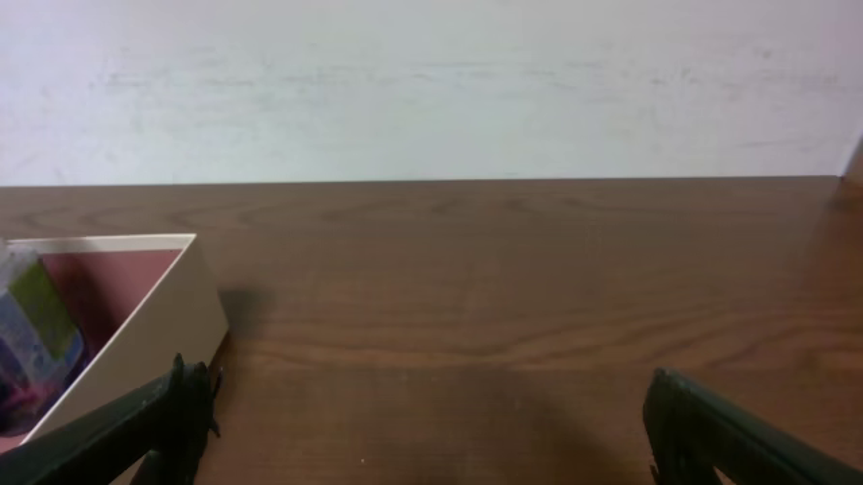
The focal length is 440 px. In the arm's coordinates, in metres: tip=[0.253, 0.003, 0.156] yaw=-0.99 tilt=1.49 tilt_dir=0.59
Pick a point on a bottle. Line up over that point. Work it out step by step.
Bottle: at (41, 334)
Spot straight below the gripper: below the image
Error right in the image ≈ -0.259 m
Error up in the image ≈ 0.146 m
Image right, in the arm's axes = (cos(yaw), sin(yaw)) = (cos(-0.99), sin(-0.99)) = (0.549, -0.836)
Image up, in the arm's axes = (-sin(yaw), cos(yaw)) = (0.836, 0.549)
Move = error right · image right + error up · image up = -0.259 · (0.549, -0.836) + 0.146 · (0.836, 0.549) = (-0.020, 0.297) m
New position = tip + move = (0.253, 0.003) + (-0.020, 0.297) = (0.233, 0.300) m
Distance to move = √((-0.020)² + 0.297²) = 0.298 m
Lined up before the move (within 0.02 m)? 0.298 ≥ 0.02, so no
